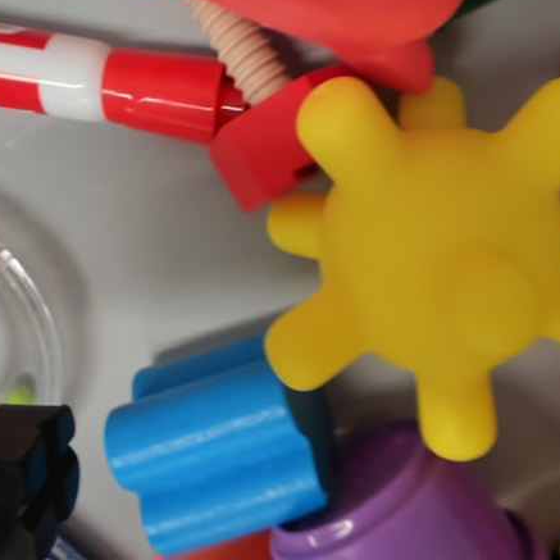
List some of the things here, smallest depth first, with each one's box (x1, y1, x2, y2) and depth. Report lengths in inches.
red wooden block: [210, 67, 351, 211], 4.9 in
purple plastic cup: [272, 420, 547, 560], 5.2 in
blue plastic toy piece: [105, 336, 333, 554], 5.4 in

